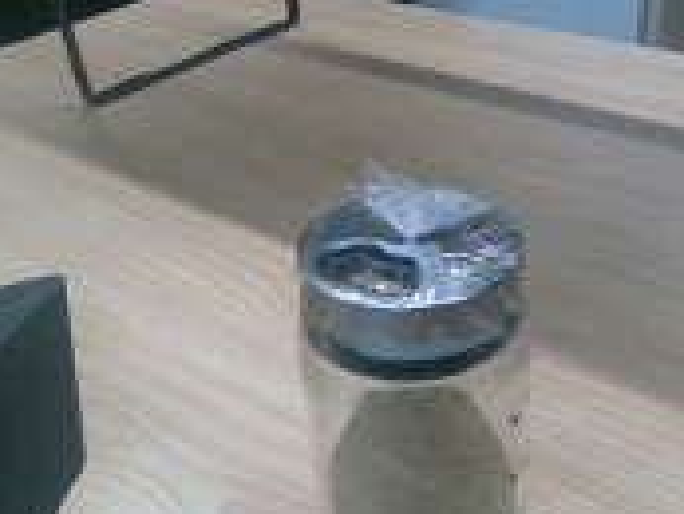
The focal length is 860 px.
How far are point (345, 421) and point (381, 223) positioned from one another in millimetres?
57

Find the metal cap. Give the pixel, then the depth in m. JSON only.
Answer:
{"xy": [413, 318], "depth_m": 0.219}

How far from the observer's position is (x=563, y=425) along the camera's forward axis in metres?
0.340

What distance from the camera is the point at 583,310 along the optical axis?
0.402 meters

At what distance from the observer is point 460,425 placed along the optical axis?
0.774ft

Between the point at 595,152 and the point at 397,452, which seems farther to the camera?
the point at 595,152

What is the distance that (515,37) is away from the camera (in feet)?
2.443

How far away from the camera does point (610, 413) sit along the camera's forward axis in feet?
1.124

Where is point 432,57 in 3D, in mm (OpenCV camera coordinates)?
(77, -167, 717)

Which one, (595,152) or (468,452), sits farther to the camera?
(595,152)

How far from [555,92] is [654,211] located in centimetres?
18.3

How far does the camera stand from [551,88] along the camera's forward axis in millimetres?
639

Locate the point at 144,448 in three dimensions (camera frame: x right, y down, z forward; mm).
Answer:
(-78, 77, 350)

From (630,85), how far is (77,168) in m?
0.400

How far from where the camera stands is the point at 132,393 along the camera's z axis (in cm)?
38.1

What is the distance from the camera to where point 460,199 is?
0.250 meters

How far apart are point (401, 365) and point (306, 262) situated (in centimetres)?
3.9
